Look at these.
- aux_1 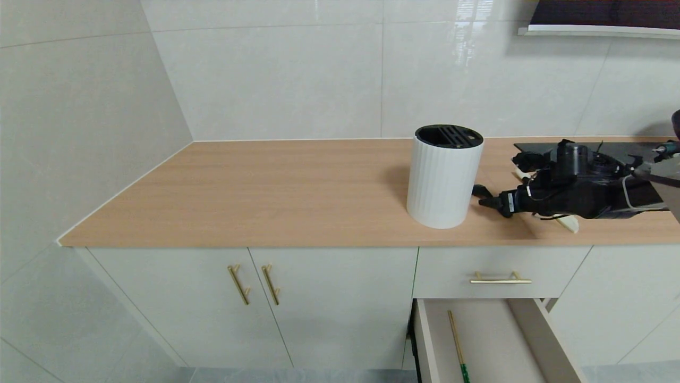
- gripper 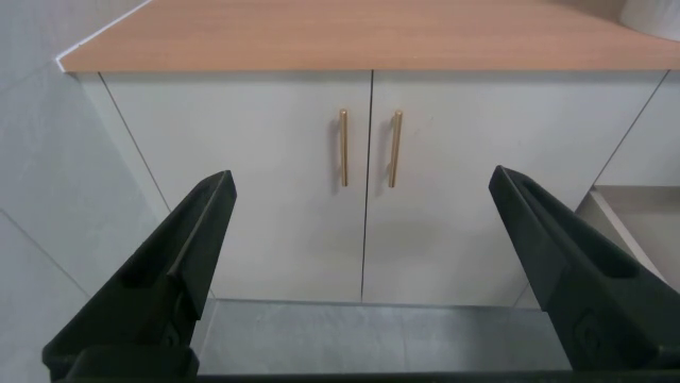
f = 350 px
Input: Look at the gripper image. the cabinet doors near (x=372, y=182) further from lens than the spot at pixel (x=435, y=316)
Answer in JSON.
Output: {"value": false}
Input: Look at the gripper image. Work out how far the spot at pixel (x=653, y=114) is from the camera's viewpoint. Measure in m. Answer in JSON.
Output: {"value_m": 0.497}
